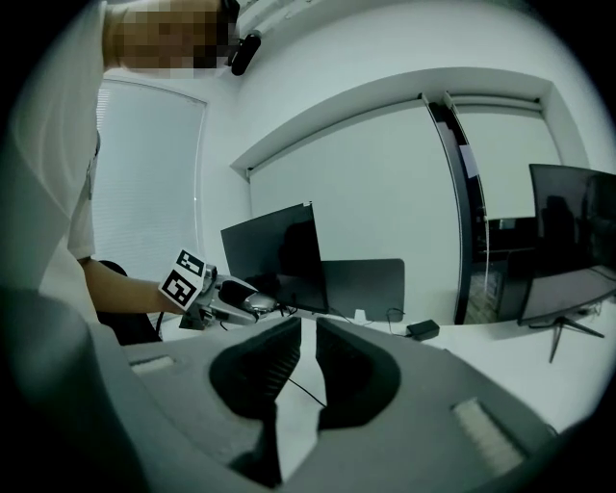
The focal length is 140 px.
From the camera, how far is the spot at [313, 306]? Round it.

Approximately 48 cm.

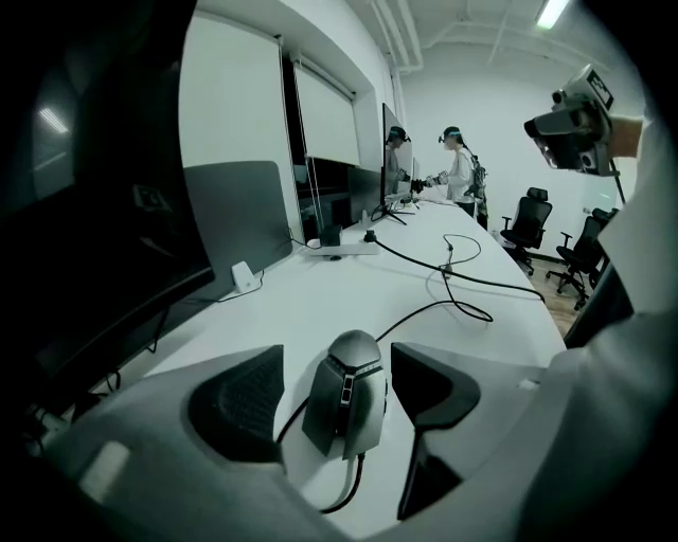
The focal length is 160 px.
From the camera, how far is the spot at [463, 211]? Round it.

Approximately 100 cm.

